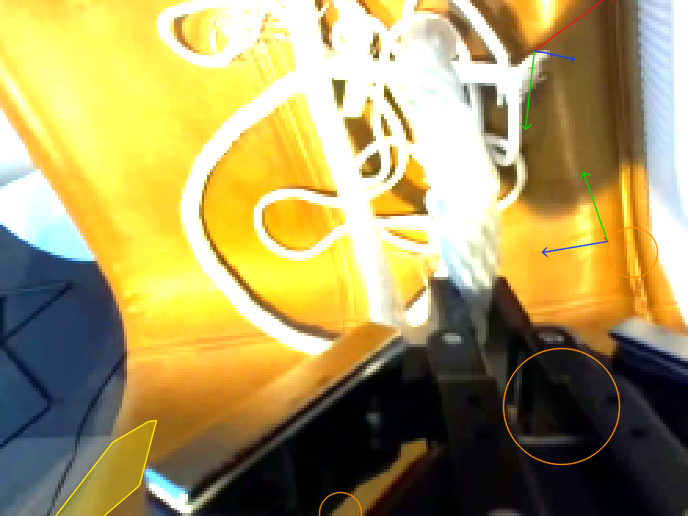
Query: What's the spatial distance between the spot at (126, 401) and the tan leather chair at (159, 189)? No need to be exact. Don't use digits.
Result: One hundred eighty millimetres.
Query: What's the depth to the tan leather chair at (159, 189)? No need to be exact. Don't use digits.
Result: Four hundred forty-four millimetres.
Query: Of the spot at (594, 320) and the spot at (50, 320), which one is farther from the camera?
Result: The spot at (50, 320).
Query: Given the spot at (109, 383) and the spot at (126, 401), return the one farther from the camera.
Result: The spot at (109, 383).
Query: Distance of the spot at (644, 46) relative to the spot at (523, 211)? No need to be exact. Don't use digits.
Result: One hundred twenty-two millimetres.
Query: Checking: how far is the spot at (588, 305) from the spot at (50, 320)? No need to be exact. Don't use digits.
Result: One thousand six hundred eighty-two millimetres.
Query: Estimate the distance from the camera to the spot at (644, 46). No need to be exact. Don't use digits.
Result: Two hundred seventy-six millimetres.
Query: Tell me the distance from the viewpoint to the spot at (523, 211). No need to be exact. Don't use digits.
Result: Three hundred sixty-four millimetres.
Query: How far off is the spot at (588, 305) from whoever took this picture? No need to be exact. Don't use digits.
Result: Three hundred sixty-four millimetres.
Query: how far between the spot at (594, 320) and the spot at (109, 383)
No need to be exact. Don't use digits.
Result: One thousand six hundred ninety-two millimetres.
